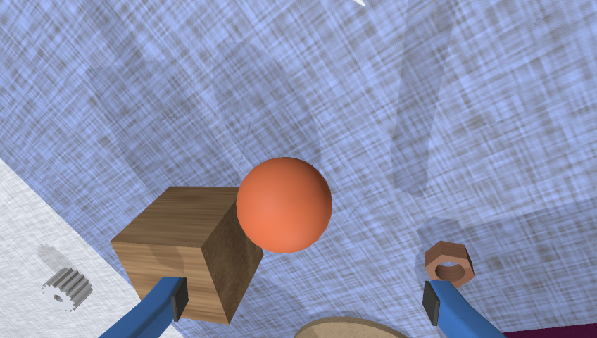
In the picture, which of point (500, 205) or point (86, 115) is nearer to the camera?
point (500, 205)

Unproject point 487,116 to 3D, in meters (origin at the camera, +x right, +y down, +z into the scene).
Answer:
(0.074, -0.020, 0.134)

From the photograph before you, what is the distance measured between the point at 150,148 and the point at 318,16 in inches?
4.54

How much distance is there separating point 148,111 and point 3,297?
303 mm

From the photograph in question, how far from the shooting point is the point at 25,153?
8.58 inches

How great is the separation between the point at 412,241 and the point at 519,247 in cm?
4.6

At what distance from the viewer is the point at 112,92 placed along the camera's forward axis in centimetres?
17.6

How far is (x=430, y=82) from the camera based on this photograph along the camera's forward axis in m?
0.13

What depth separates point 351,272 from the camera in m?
0.19

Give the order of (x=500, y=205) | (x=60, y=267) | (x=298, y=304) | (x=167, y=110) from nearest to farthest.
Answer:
(x=500, y=205) < (x=167, y=110) < (x=298, y=304) < (x=60, y=267)

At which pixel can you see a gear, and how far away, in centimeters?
(67, 289), 26.0 centimeters

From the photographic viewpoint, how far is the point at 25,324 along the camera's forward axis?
35.1 cm

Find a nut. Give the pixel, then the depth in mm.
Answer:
(449, 255), 159 mm

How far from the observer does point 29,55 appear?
179 mm

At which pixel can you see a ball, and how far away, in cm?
[284,205], 13.3 cm

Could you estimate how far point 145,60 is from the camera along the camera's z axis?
0.532 ft

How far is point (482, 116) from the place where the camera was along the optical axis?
0.13m

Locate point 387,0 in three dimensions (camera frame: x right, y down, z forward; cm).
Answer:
(3.2, -6.1, 12.4)

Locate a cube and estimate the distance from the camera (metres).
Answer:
(191, 249), 0.145 metres

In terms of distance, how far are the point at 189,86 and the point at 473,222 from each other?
147 millimetres

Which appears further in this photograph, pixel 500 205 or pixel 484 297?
pixel 484 297
